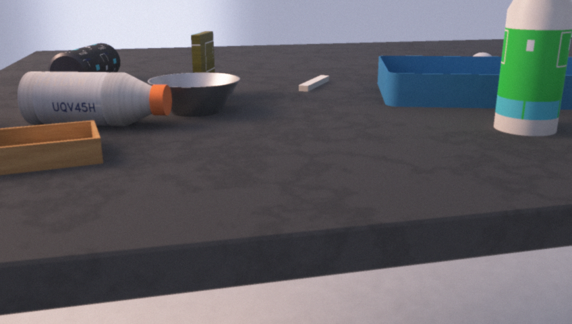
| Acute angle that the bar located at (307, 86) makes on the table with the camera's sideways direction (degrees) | 68° |
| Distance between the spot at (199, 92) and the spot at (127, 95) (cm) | 7.4 cm |
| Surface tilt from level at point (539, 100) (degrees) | 90° |
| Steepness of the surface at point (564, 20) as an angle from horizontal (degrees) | 90° |
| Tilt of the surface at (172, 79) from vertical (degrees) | 31° |
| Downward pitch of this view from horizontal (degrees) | 18° |
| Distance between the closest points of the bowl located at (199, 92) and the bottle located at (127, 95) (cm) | 0.8 cm |
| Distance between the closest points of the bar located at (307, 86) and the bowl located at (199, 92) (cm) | 12.5 cm |
